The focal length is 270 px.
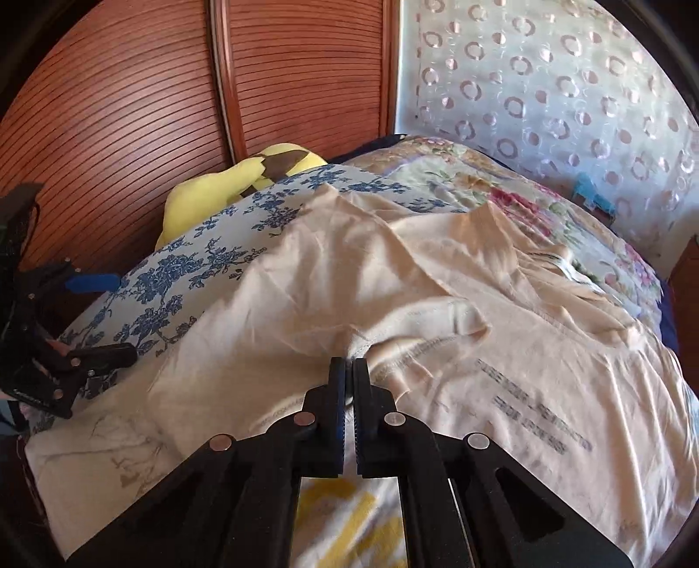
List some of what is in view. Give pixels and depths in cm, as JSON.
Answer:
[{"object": "peach T-shirt", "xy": [502, 350], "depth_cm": 11.2}]

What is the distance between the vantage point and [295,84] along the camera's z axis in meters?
0.581

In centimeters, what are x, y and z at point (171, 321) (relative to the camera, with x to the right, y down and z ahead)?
(-10.6, 1.4, 13.7)

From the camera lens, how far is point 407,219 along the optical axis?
15.5cm

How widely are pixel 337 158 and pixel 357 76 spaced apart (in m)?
0.335

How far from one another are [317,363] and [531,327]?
0.112 m

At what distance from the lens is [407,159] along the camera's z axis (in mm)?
849

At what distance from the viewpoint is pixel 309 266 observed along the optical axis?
0.141 meters

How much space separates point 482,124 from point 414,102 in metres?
0.531

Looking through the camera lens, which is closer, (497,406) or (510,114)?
(497,406)

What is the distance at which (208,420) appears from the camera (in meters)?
0.093

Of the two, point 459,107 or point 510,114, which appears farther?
point 459,107

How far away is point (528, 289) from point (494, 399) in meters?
0.072

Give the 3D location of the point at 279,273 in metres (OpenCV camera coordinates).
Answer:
(-0.036, -0.012, 0.138)

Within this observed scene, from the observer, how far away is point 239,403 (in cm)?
9.9

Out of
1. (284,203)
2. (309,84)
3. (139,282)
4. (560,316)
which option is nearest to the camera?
(560,316)

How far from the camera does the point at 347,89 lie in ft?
2.385

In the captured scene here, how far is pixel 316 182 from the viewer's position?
0.241m
